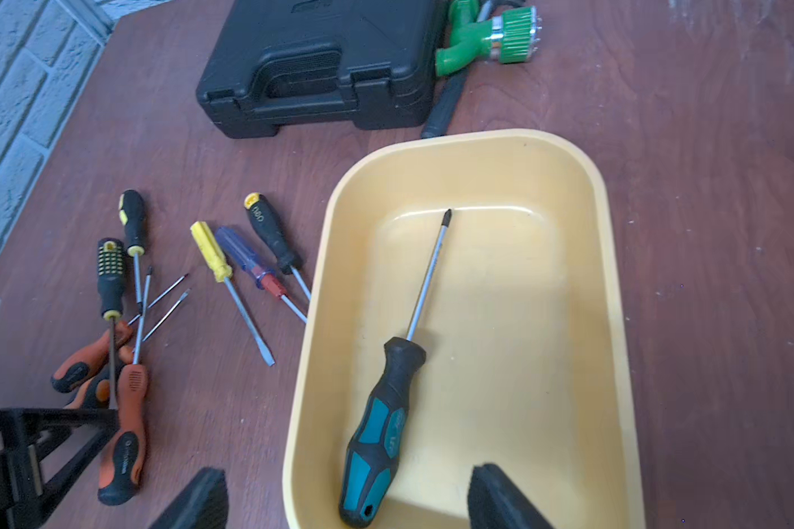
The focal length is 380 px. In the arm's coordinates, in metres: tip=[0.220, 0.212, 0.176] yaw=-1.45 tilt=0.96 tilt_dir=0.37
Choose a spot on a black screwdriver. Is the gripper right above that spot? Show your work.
Black screwdriver: pixel (264, 218)
Where the gripper would land: (442, 480)
Offset right in the picture ≈ -0.138 m
Offset up in the picture ≈ 0.196 m
Picture right, in the arm's axes = (cos(yaw), sin(yaw)) = (cos(-1.45), sin(-1.45)) = (0.121, -0.993)
Picture up, in the arm's axes = (-sin(yaw), cos(yaw)) = (0.993, 0.121)
Move = offset right * picture right + offset up * picture up = -0.138 * (0.121, -0.993) + 0.196 * (0.993, 0.121) = (0.178, 0.161) m
Goal = tip + move = (0.220, 0.212) + (0.178, 0.161) = (0.398, 0.373) m
Length of the move = sqrt(0.178^2 + 0.161^2) = 0.240 m
Lined up (within 0.02 m)? 0.240 >= 0.02, so no
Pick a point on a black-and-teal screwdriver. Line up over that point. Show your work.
Black-and-teal screwdriver: pixel (377, 437)
Where the gripper would land: (442, 480)
Offset right in the picture ≈ -0.034 m
Offset up in the picture ≈ 0.021 m
Picture right, in the arm's axes = (cos(yaw), sin(yaw)) = (cos(-1.45), sin(-1.45)) = (0.121, -0.993)
Picture up, in the arm's axes = (-sin(yaw), cos(yaw)) = (0.993, 0.121)
Move = offset right * picture right + offset up * picture up = -0.034 * (0.121, -0.993) + 0.021 * (0.993, 0.121) = (0.017, 0.036) m
Goal = tip + move = (0.220, 0.212) + (0.017, 0.036) = (0.237, 0.248) m
Length of the move = sqrt(0.017^2 + 0.036^2) = 0.040 m
Lined up already (within 0.02 m)? 0.040 >= 0.02, so no
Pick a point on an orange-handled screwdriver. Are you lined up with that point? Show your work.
Orange-handled screwdriver: pixel (80, 367)
Where the gripper would land: (442, 480)
Offset right in the picture ≈ -0.330 m
Offset up in the picture ≈ 0.085 m
Picture right, in the arm's axes = (cos(yaw), sin(yaw)) = (cos(-1.45), sin(-1.45)) = (0.121, -0.993)
Picture up, in the arm's axes = (-sin(yaw), cos(yaw)) = (0.993, 0.121)
Move = offset right * picture right + offset up * picture up = -0.330 * (0.121, -0.993) + 0.085 * (0.993, 0.121) = (0.044, 0.338) m
Goal = tip + move = (0.220, 0.212) + (0.044, 0.338) = (0.264, 0.550) m
Length of the move = sqrt(0.044^2 + 0.338^2) = 0.341 m
Lined up (within 0.02 m)? 0.341 >= 0.02, so no
